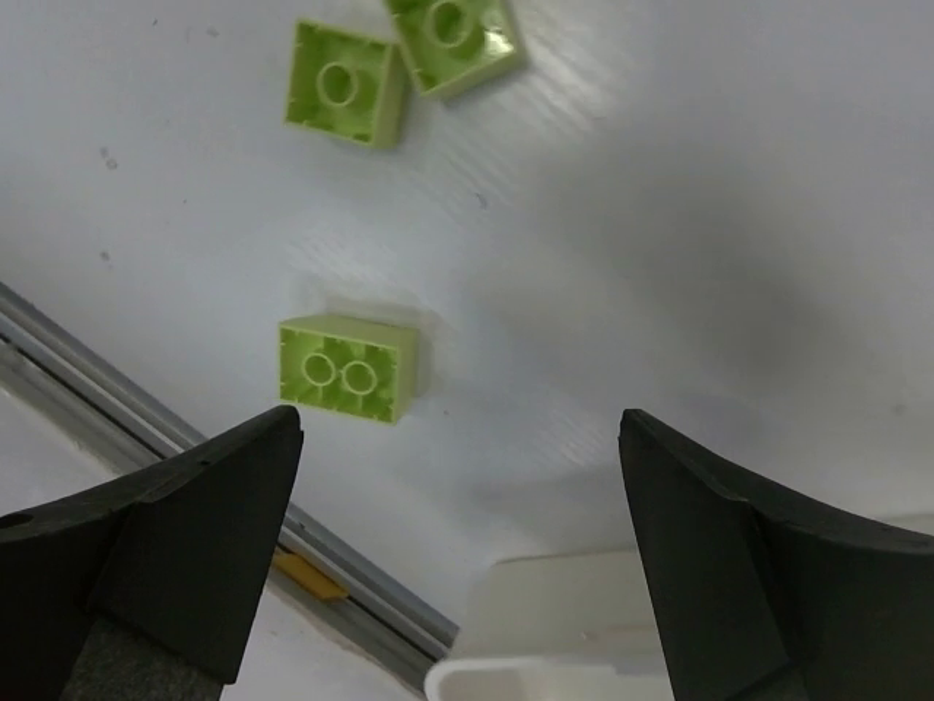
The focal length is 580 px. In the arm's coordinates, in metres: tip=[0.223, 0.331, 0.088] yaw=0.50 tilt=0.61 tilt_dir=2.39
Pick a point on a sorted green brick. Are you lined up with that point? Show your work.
Sorted green brick: at (348, 76)
Spot straight below the gripper: (505, 343)
Offset right in the picture ≈ -0.046 m
Offset up in the picture ≈ 0.090 m
Picture right, in the arm's axes = (cos(yaw), sin(yaw)) = (cos(0.50), sin(0.50)) = (0.878, 0.479)
Picture up, in the arm's axes = (-sin(yaw), cos(yaw)) = (-0.479, 0.878)
Move = offset right × picture right + offset up × picture up = -0.046 × (0.878, 0.479) + 0.090 × (-0.479, 0.878) = (-0.083, 0.057) m
New position = tip + move = (0.223, 0.331) + (-0.083, 0.057) = (0.140, 0.388) m
Length of the move = √((-0.083)² + 0.057²) = 0.101 m
Lined up (within 0.02 m)? 0.101 ≥ 0.02, so no
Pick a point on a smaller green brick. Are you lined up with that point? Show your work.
Smaller green brick: at (342, 364)
Spot straight below the gripper: (505, 343)
Offset right in the picture ≈ -0.057 m
Offset up in the picture ≈ -0.006 m
Picture right, in the arm's axes = (cos(yaw), sin(yaw)) = (cos(0.50), sin(0.50)) = (0.878, 0.479)
Picture up, in the arm's axes = (-sin(yaw), cos(yaw)) = (-0.479, 0.878)
Move = offset right × picture right + offset up × picture up = -0.057 × (0.878, 0.479) + (-0.006) × (-0.479, 0.878) = (-0.047, -0.033) m
New position = tip + move = (0.223, 0.331) + (-0.047, -0.033) = (0.176, 0.298) m
Length of the move = √((-0.047)² + (-0.033)²) = 0.057 m
Lined up (within 0.02 m)? 0.057 ≥ 0.02, so no
